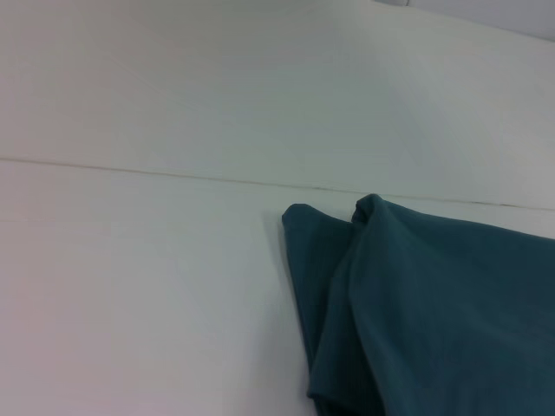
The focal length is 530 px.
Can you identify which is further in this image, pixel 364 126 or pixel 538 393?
pixel 364 126

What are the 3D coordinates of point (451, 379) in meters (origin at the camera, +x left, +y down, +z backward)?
(-0.094, 0.088, -0.279)

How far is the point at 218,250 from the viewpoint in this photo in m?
0.31

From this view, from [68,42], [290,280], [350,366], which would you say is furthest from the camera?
[68,42]

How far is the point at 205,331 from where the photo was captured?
0.26m

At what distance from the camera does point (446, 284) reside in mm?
341

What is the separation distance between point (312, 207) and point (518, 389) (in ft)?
0.54

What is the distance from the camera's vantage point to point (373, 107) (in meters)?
0.54

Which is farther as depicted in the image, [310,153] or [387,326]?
[310,153]

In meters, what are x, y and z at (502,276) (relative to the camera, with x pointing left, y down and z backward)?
(-0.159, 0.044, -0.368)

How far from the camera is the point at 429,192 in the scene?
434 millimetres

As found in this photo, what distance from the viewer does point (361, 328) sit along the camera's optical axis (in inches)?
11.27

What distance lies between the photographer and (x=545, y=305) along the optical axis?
35.4cm

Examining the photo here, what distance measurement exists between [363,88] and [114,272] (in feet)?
1.28

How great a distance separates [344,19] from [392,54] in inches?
4.43

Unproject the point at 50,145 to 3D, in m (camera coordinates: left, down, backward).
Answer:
(0.142, -0.043, -0.343)

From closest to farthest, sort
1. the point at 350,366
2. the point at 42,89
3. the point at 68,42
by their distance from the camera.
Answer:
the point at 350,366, the point at 42,89, the point at 68,42

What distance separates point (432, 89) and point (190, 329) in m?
0.49

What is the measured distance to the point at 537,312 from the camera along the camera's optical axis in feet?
1.13

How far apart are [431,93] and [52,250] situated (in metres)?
0.49

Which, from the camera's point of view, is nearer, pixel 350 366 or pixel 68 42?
pixel 350 366

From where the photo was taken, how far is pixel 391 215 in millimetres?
388

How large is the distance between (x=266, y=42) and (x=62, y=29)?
0.22 m
